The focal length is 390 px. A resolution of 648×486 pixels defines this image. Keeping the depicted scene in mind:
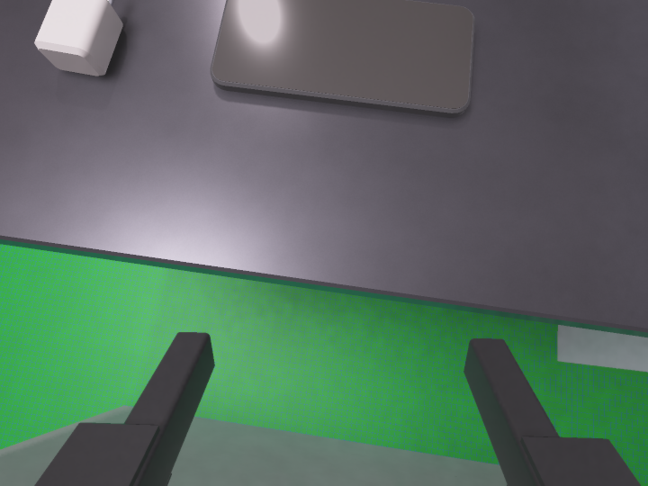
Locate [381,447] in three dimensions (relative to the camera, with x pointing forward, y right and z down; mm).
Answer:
(820, 120, 429)

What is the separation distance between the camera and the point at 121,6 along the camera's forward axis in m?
0.256

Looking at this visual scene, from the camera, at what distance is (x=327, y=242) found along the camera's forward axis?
0.220m

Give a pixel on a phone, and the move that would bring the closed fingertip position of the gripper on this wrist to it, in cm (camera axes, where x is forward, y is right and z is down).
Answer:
(349, 53), offset (8.2, 1.0, -15.9)

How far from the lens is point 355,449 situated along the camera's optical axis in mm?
778

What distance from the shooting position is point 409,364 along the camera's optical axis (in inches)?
34.20

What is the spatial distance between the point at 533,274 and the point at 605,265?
0.041 m

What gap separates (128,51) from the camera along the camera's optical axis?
249mm

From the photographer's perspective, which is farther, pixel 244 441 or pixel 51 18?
pixel 244 441

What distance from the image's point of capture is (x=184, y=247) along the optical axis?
219 mm

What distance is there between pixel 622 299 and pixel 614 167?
7.7 cm

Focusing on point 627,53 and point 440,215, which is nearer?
point 440,215

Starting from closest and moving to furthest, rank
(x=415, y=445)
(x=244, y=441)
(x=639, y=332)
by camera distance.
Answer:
(x=639, y=332)
(x=244, y=441)
(x=415, y=445)

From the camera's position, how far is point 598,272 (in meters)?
0.215

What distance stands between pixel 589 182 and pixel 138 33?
29.2 centimetres

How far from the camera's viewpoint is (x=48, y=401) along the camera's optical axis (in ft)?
2.805

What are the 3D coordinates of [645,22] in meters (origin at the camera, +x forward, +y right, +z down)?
(0.252, 0.207, -0.142)

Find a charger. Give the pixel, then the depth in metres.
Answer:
(79, 35), 0.223 metres

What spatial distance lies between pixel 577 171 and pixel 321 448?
2.289ft
